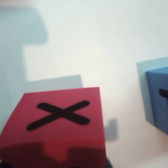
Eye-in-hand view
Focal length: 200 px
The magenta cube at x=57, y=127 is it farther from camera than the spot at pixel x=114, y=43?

no

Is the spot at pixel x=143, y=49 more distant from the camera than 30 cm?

no

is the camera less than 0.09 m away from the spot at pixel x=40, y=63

no

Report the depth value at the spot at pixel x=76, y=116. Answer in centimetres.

10.0

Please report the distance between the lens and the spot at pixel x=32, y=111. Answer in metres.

0.108

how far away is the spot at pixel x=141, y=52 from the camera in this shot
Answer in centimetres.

17.0

